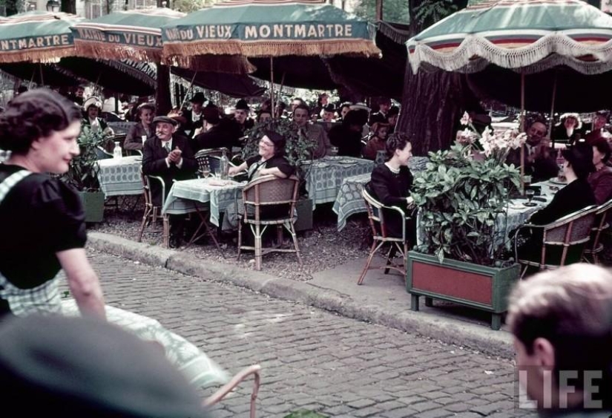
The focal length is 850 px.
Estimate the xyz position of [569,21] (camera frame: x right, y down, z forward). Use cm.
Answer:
(236, -169, 760)

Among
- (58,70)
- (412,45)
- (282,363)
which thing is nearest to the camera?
(282,363)

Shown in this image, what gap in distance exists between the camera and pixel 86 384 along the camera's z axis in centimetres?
96

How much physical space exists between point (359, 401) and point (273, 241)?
4.80 m

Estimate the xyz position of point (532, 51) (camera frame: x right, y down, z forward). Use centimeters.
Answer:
(200, -139, 750)

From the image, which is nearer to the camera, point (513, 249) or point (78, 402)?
point (78, 402)

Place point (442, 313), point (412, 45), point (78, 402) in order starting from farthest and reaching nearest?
point (412, 45)
point (442, 313)
point (78, 402)

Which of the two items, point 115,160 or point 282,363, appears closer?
point 282,363

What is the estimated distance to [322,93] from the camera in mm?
30703

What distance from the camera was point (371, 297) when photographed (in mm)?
7676

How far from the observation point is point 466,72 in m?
9.66

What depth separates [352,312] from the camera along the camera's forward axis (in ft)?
24.3

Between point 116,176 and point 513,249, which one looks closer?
point 513,249

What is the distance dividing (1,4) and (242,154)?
645 inches

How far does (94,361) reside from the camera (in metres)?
0.98

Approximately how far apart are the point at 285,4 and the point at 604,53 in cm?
373

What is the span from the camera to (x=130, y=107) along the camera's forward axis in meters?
26.0

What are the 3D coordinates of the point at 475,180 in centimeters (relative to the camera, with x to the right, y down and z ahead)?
(137, -23, 686)

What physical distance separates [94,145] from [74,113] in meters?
8.32

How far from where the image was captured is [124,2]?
50.1 metres

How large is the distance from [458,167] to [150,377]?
635 cm

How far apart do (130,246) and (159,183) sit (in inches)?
33.7

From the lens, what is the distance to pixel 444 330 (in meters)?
6.73
